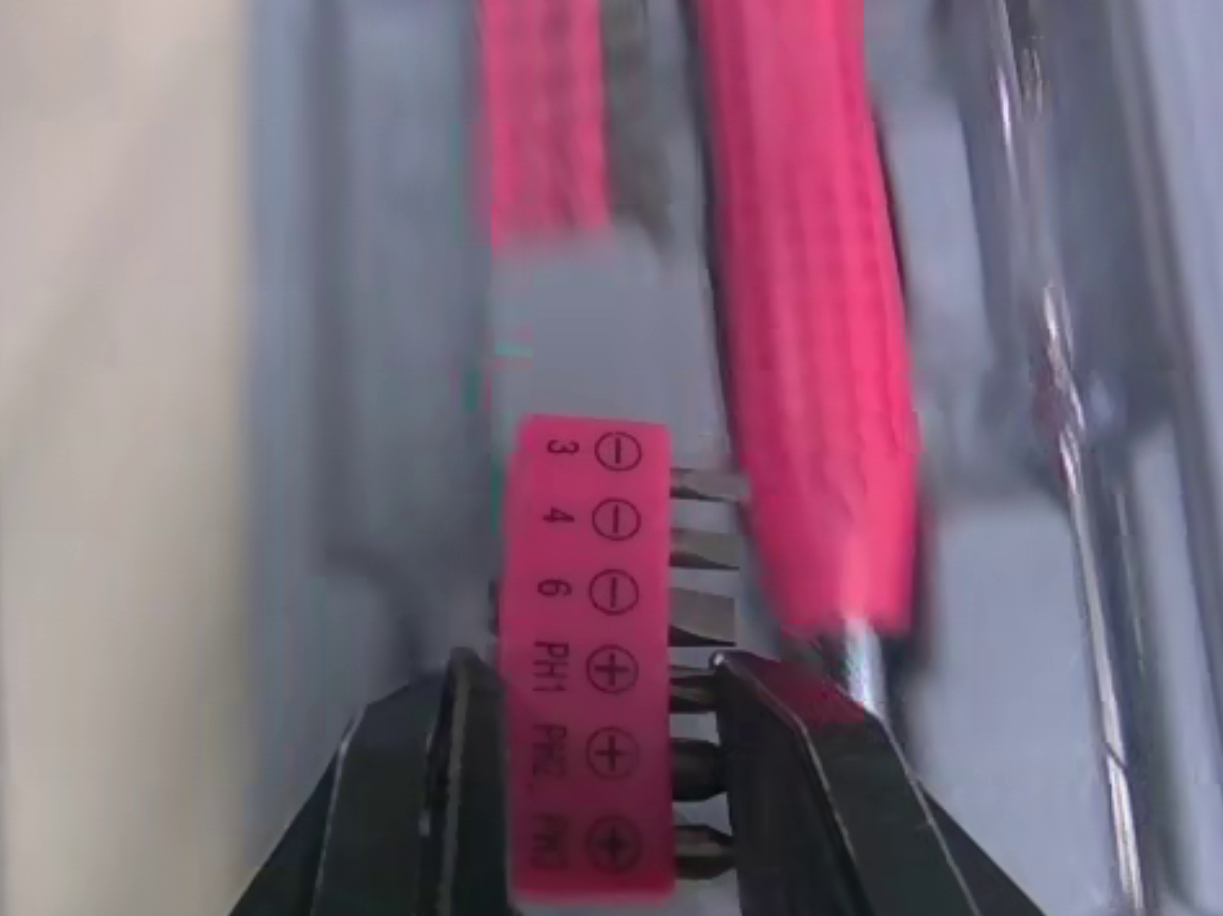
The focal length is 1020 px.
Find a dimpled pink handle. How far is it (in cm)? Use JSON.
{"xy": [805, 247], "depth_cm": 11.6}
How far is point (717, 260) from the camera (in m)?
0.123
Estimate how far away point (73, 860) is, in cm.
13.9
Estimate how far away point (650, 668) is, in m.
0.095
